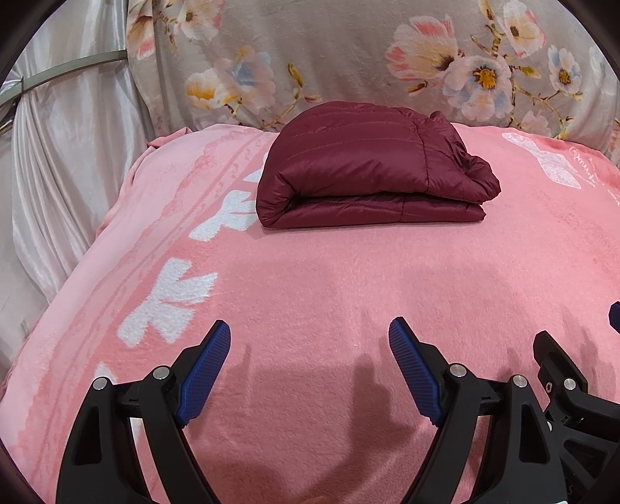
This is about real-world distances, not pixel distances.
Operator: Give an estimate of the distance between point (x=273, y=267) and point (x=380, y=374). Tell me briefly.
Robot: Going straight from point (x=273, y=267) to point (x=380, y=374) covers 12.8 centimetres.
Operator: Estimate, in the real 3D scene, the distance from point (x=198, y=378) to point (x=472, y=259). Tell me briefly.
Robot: The straight-line distance between point (x=198, y=378) and point (x=472, y=259) is 21.1 centimetres.
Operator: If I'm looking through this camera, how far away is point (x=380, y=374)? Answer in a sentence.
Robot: The estimated depth of point (x=380, y=374) from the camera is 12.4 centimetres.
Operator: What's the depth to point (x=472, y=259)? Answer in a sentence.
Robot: Seen from the camera, point (x=472, y=259) lies at a depth of 17.4 centimetres.
